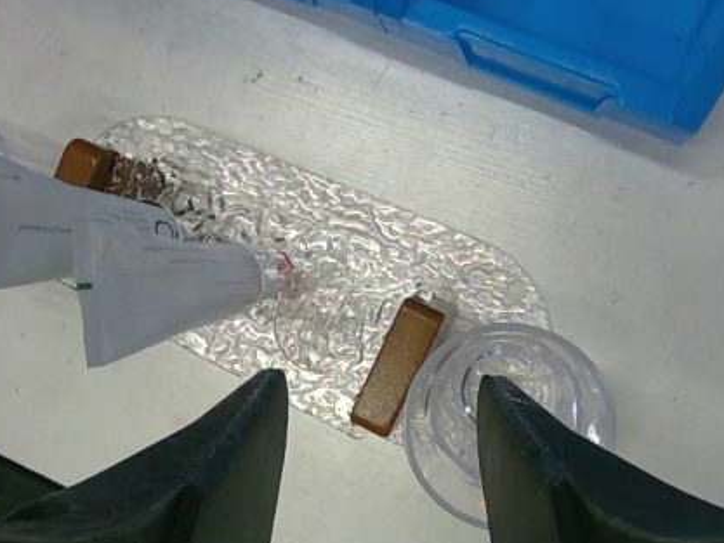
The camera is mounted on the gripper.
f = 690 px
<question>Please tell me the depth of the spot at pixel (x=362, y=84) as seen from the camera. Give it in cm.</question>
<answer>37.3 cm</answer>
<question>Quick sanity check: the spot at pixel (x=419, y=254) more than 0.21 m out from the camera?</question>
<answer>yes</answer>
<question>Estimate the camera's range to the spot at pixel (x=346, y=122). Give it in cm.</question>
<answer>37.5 cm</answer>
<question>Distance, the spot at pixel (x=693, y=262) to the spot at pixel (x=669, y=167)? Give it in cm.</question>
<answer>5.0 cm</answer>
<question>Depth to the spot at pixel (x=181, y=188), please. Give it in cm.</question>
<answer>39.3 cm</answer>
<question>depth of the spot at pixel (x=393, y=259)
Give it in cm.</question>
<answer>36.8 cm</answer>
